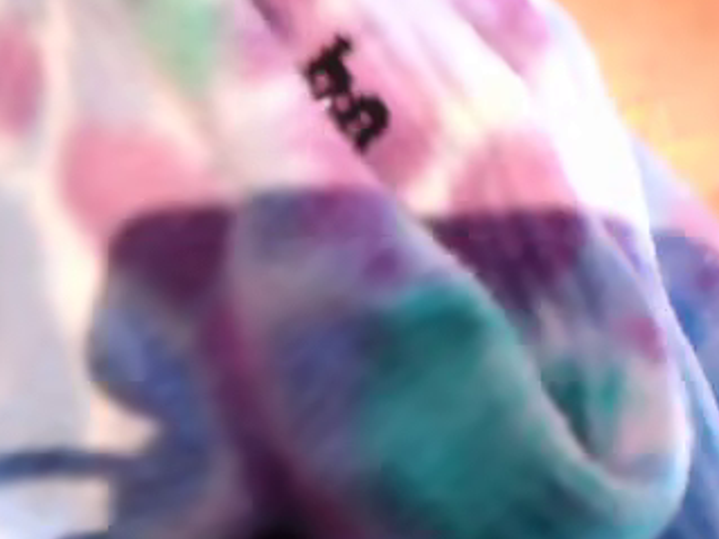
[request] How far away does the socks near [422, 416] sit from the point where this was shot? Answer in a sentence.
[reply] I'd estimate 9.9 cm.
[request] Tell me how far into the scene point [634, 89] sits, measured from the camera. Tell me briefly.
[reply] Close to 16.1 cm.
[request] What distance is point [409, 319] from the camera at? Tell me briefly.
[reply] 10.2 cm from the camera.
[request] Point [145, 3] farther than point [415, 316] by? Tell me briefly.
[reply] Close to 2.2 cm.
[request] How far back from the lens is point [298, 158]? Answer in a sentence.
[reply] It's 11.0 cm away.
